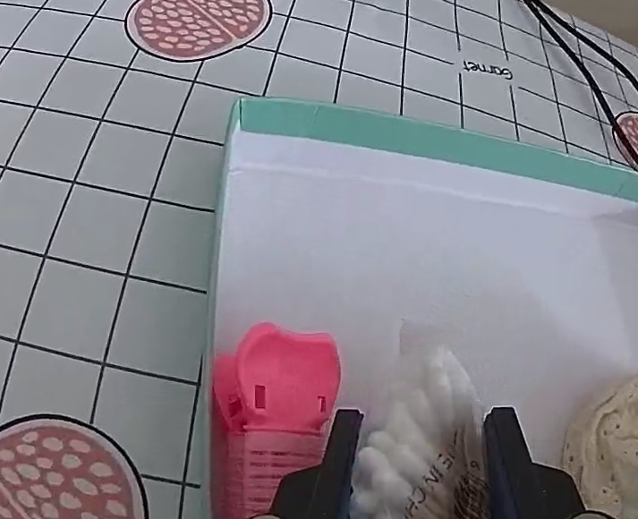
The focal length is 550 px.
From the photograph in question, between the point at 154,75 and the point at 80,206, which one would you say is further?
the point at 154,75

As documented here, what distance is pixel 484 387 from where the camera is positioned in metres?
0.172

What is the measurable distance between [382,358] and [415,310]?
2.1 centimetres

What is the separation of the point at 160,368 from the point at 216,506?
5.1 centimetres

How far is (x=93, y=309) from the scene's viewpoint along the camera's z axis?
158 mm

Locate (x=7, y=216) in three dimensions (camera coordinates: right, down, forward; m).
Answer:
(-0.107, -0.015, 0.165)

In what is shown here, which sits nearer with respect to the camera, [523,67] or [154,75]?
[154,75]

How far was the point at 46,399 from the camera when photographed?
0.465ft

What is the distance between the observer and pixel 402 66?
245 millimetres

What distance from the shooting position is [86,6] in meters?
0.219

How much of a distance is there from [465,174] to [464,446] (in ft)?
0.407

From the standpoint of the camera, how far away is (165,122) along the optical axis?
197 mm

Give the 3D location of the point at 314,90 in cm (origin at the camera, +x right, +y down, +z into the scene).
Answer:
(-0.3, -7.0, 22.3)

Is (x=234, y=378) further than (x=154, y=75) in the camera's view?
No

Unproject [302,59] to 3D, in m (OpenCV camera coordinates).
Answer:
(-0.009, -0.088, 0.231)

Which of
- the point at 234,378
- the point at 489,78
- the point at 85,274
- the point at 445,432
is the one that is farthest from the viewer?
the point at 489,78

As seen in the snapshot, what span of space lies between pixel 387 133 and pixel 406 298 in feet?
0.187

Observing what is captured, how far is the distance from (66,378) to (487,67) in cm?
23.8

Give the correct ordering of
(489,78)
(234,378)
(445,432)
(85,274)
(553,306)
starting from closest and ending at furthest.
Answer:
1. (445,432)
2. (234,378)
3. (85,274)
4. (553,306)
5. (489,78)

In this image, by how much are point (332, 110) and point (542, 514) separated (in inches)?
5.44

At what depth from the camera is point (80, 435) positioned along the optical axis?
0.140m

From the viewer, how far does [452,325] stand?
18.1 centimetres

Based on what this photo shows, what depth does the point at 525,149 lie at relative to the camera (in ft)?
0.631
